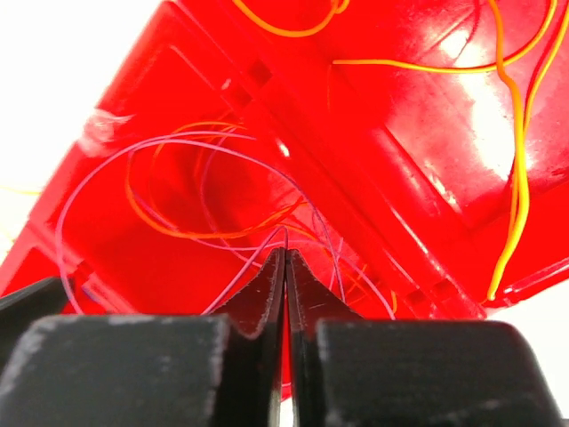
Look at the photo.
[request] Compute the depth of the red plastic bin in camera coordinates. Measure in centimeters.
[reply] 17.1 cm.
